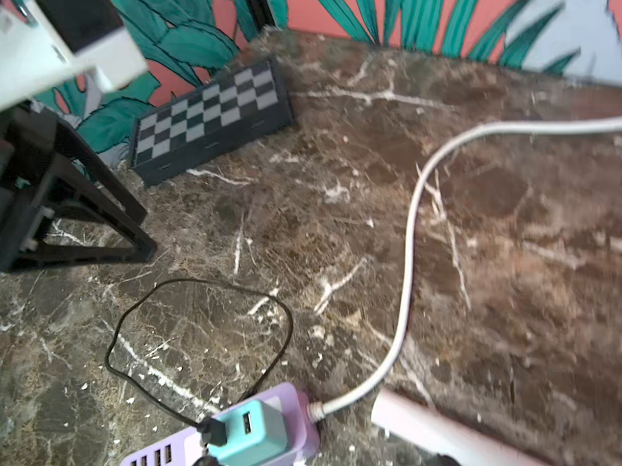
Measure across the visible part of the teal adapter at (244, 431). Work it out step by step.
Real size: about 3.9 cm
Edge pixels: (233, 408), (260, 464)
Size in the image = sqrt((260 - 233)^2 + (464 - 408)^2) = 62 px
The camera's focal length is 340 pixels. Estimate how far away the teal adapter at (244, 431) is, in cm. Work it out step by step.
Depth = focal length * real size / size in the image = 340 * 3.9 / 62 = 21.4 cm
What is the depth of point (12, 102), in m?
0.17
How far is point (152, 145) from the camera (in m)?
0.49
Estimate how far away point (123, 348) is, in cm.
37.5
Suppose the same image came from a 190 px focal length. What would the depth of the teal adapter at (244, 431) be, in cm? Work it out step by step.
Depth = focal length * real size / size in the image = 190 * 3.9 / 62 = 12.0 cm
